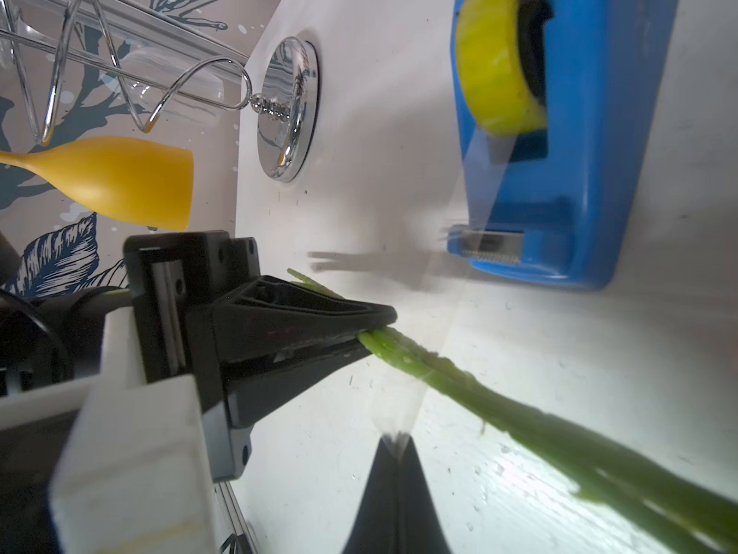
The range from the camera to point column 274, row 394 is 14 centimetres.
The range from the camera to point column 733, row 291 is 8 centimetres.
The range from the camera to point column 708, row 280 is 9 centimetres.
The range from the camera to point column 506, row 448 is 14 centimetres.
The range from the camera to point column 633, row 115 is 9 centimetres.
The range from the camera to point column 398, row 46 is 21 centimetres.
